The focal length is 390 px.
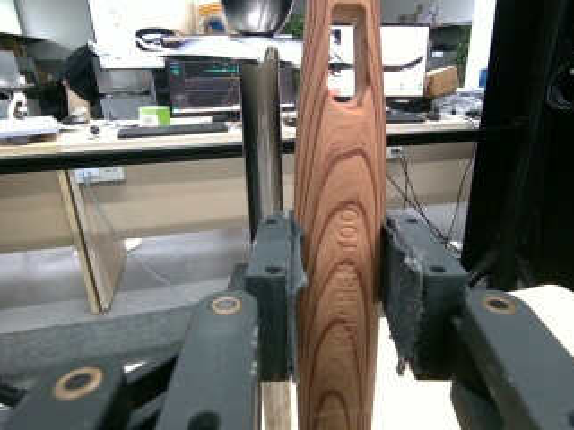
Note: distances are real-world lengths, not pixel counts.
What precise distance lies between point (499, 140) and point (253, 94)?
134.2cm

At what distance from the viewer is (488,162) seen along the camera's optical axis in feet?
4.26

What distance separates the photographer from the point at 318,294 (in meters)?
0.10

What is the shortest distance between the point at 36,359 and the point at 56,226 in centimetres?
48.7

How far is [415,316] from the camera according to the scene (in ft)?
0.26

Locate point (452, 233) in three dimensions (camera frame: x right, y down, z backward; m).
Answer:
(0.822, 0.092, -1.883)

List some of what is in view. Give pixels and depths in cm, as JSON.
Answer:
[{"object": "clamped wooden handle", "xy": [339, 233], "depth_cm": 9.8}]

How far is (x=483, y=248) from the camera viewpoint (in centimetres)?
144.7

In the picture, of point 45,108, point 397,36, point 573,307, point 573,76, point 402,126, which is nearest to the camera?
point 573,307

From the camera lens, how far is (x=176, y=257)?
214.0cm

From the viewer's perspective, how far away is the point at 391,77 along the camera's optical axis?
71.97 inches

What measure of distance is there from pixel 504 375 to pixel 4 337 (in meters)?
1.94

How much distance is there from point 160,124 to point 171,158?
0.73 m

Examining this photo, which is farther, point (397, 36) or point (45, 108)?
point (45, 108)

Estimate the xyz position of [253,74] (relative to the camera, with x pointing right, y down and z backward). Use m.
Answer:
(-0.013, -0.055, -0.153)

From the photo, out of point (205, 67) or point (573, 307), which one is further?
point (205, 67)

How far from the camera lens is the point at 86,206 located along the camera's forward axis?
1536mm

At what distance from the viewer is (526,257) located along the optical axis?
4.591ft
